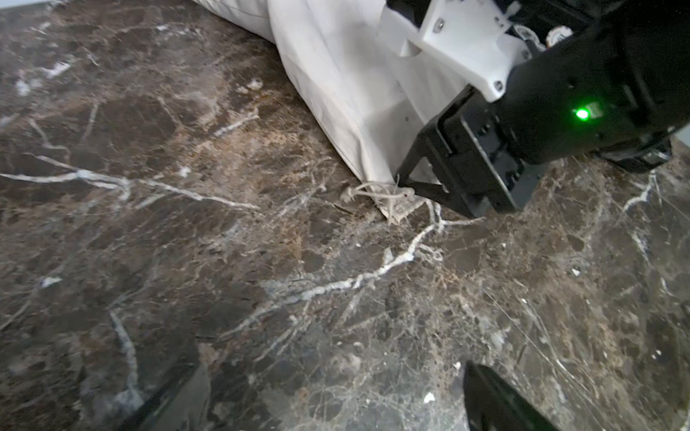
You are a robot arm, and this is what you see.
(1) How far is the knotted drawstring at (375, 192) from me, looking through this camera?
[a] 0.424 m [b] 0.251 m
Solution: [b]
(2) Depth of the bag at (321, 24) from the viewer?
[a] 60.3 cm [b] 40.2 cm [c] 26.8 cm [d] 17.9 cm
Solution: [c]
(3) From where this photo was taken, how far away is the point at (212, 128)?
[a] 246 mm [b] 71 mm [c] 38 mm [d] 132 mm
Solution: [a]
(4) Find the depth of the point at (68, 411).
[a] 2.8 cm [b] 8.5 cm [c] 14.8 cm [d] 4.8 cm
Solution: [c]
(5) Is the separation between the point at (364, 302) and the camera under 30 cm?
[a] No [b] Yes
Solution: [b]
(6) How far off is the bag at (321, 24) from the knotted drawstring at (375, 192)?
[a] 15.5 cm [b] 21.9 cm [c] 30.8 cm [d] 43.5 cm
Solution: [a]
